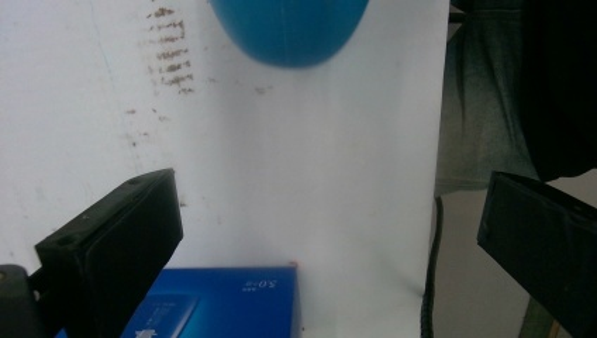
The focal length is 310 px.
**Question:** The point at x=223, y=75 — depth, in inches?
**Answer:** about 10.8in

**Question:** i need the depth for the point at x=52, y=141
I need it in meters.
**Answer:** about 0.303m

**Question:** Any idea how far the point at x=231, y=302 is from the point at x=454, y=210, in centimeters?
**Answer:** about 91.6cm

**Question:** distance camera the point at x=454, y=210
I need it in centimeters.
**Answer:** about 100.7cm

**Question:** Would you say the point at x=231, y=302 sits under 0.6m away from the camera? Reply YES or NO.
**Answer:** YES

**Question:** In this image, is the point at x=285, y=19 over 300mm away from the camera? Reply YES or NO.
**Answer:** NO

